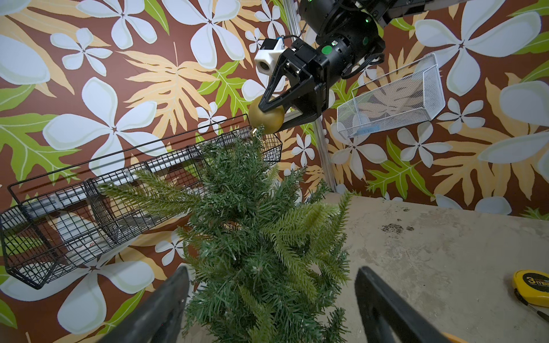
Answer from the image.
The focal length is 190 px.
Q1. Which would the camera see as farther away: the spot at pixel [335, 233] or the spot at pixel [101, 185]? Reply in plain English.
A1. From the camera's viewpoint, the farther of the spot at pixel [335, 233] and the spot at pixel [101, 185] is the spot at pixel [335, 233].

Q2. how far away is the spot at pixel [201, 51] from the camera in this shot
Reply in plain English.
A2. The z-distance from the camera to the spot at pixel [201, 51] is 59.1 cm.

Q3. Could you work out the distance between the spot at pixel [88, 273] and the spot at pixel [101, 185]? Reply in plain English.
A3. As the crow flies, the spot at pixel [88, 273] to the spot at pixel [101, 185] is 47.3 cm.

